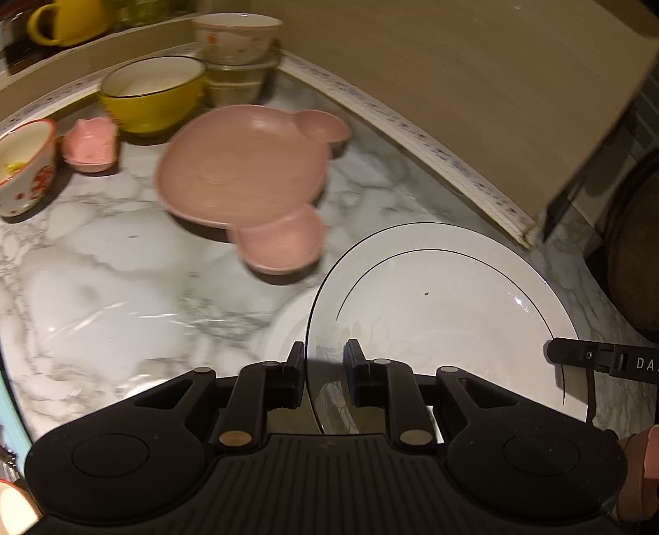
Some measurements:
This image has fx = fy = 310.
depth at pixel (497, 401) - 7.5 cm
farther one between the yellow bowl at (153, 94) and pixel (192, 391) - the yellow bowl at (153, 94)
camera-to-pixel (508, 378) distance - 17.6 cm
the small pink dish at (91, 144) camera range - 26.1 cm
range to the pink bear-shaped plate at (242, 172) - 30.2 cm
the white bowl at (234, 37) range from camera - 26.9 cm
